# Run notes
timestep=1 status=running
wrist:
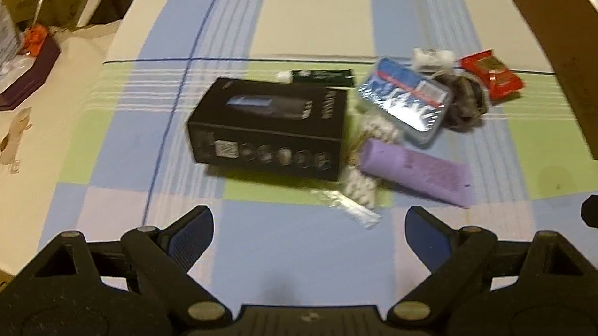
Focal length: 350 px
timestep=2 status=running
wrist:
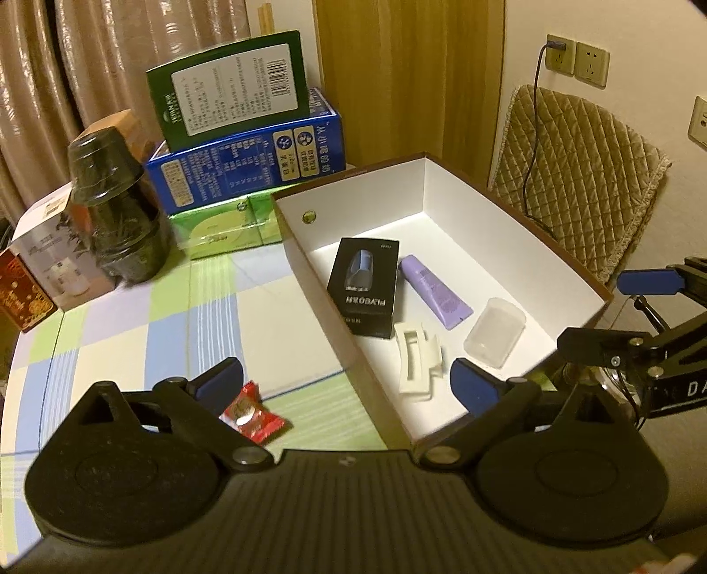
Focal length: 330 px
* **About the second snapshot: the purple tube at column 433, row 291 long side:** 11.3 centimetres
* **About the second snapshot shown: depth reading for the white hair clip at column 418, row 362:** 33.5 centimetres
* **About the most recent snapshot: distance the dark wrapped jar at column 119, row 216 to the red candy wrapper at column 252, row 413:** 34.9 centimetres
